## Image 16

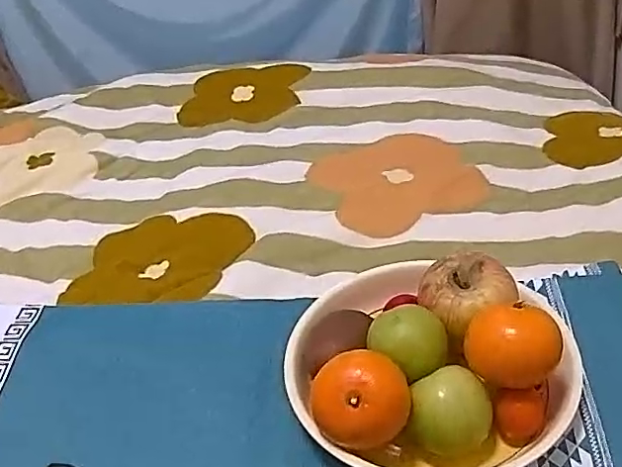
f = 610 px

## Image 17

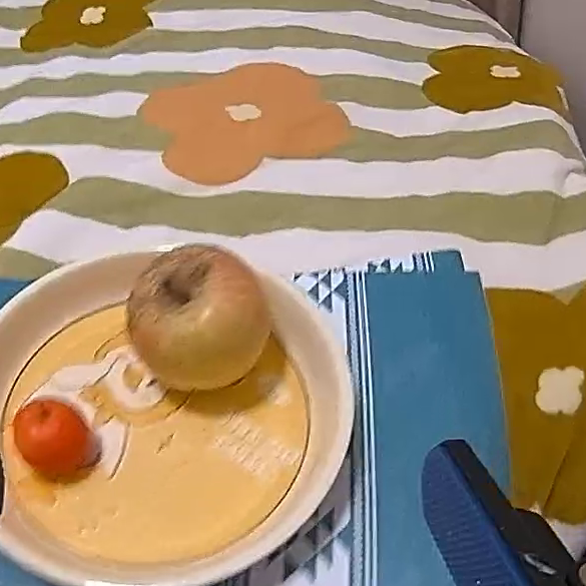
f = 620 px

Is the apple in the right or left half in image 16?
Right.

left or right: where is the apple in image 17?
Left.

